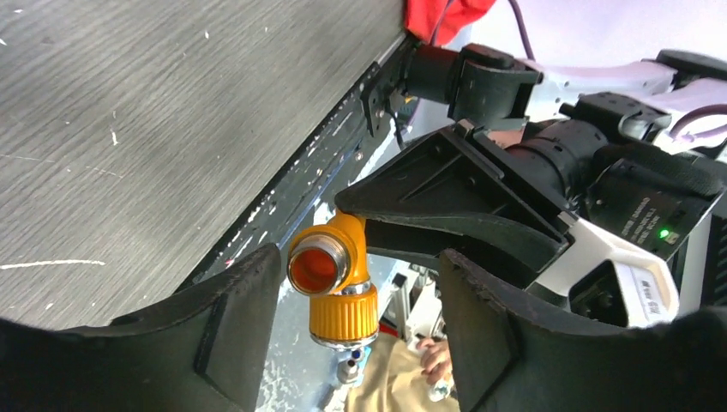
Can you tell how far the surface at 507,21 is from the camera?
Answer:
Roughly 0.659 meters.
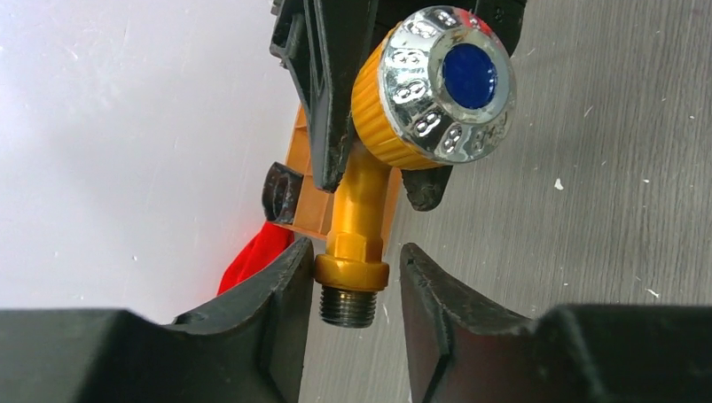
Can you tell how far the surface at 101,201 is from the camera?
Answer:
Roughly 0.583 meters.
